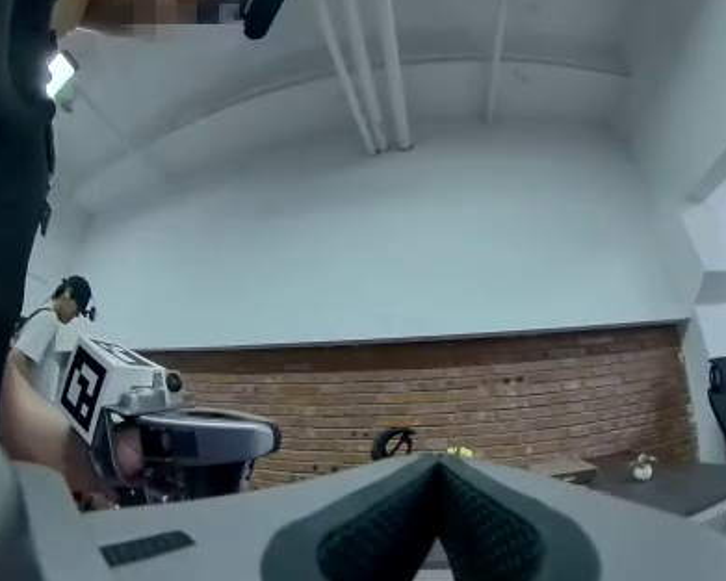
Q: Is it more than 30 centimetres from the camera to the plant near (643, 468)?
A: Yes.
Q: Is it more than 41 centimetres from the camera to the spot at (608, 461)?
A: Yes.
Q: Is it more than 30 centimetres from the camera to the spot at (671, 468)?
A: Yes.
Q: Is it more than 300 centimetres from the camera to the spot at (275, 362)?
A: No.
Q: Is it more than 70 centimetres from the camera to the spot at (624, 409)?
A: Yes.
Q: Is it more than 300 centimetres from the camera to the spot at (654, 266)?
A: No.
